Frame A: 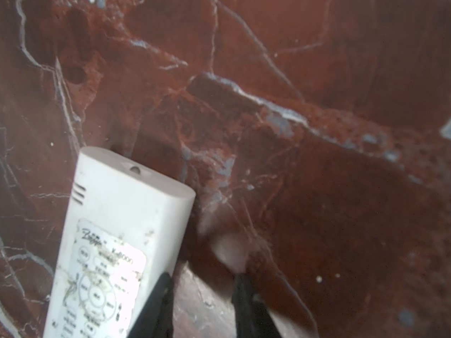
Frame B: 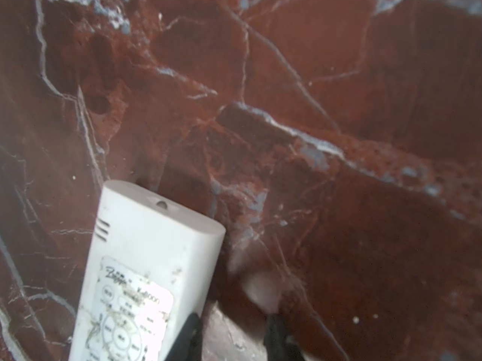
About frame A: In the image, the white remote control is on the left.
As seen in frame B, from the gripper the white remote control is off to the left.
